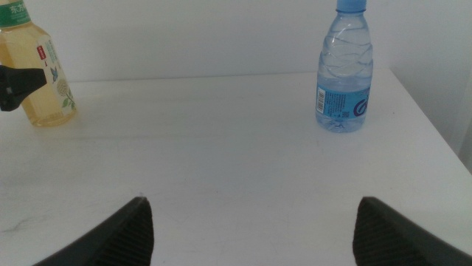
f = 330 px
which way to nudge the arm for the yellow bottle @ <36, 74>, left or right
left
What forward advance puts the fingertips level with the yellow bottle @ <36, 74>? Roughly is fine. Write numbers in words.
three hundred twenty-five millimetres
